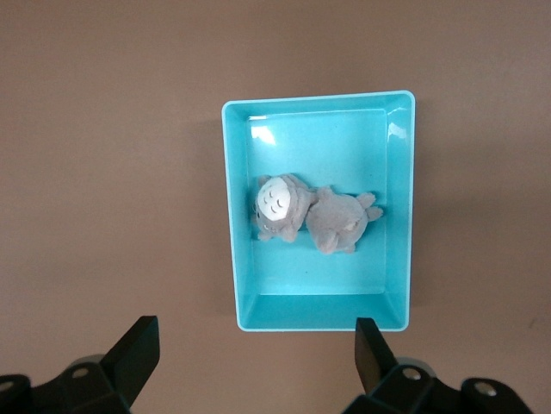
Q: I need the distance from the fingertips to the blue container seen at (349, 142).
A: roughly 41.1 centimetres
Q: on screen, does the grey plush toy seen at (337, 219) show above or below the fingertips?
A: above
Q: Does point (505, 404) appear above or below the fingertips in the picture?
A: below
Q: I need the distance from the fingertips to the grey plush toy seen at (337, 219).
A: roughly 32.5 centimetres
